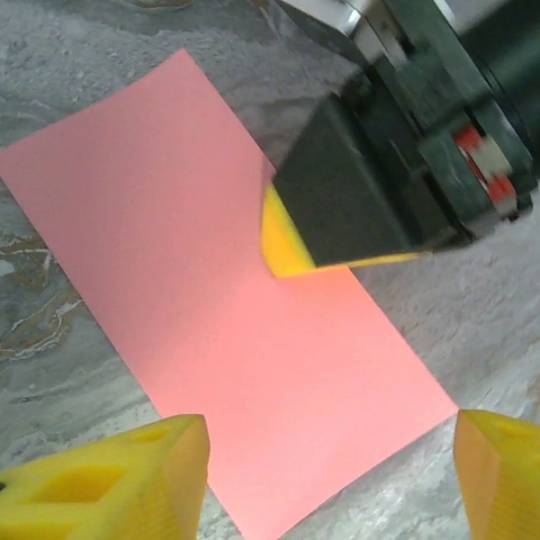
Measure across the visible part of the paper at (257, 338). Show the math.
True size ~ 20.7 cm
Edges: (97, 105), (354, 478)
Apparent size = sqrt((354 - 97)**2 + (478 - 105)**2) = 453 px
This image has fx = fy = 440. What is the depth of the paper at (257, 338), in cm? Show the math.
Depth = focal length * true size / apparent size = 440 * 20.7 / 453 = 20.1 cm
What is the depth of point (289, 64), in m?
0.242
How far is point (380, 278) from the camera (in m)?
0.220
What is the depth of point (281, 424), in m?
0.188
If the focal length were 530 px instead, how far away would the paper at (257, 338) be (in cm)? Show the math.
Depth = focal length * true size / apparent size = 530 * 20.7 / 453 = 24.2 cm
